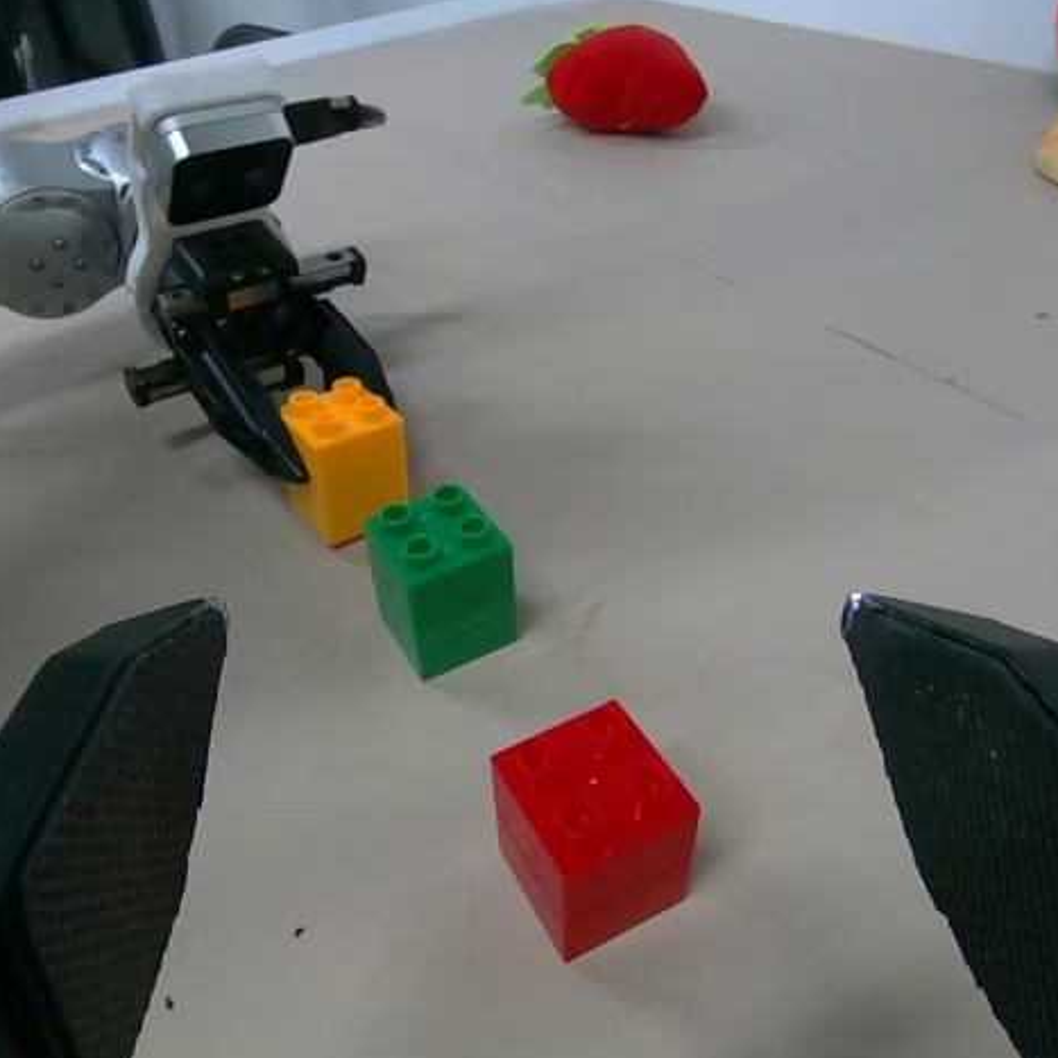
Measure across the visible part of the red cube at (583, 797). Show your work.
Physical span ~ 4.4 cm
Edge pixels: (547, 730), (648, 917)
Span in pixels = sqrt((648 - 547)**2 + (917 - 730)**2) = 213 px
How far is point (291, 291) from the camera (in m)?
0.321
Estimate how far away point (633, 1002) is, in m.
0.176
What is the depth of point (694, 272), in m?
0.411
